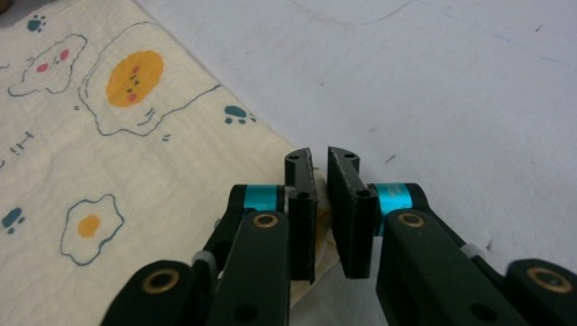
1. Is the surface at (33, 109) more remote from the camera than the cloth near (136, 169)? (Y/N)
Y
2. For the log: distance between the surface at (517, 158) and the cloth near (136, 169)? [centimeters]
Roughly 15.5 cm
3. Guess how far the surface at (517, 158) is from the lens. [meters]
Roughly 0.101 m
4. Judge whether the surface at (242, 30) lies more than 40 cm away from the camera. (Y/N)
N
